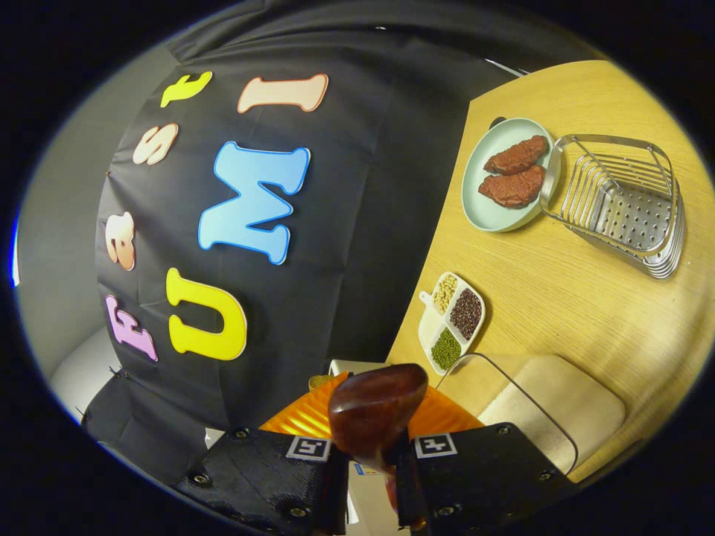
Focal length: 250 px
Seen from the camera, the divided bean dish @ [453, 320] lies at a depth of 33.8 centimeters.
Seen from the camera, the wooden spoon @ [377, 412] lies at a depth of 6.0 centimeters.
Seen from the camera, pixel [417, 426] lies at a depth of 7.5 centimeters.
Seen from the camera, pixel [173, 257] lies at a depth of 60.2 centimeters.
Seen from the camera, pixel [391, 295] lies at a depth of 64.0 centimeters.
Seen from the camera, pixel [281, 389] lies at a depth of 70.7 centimeters.
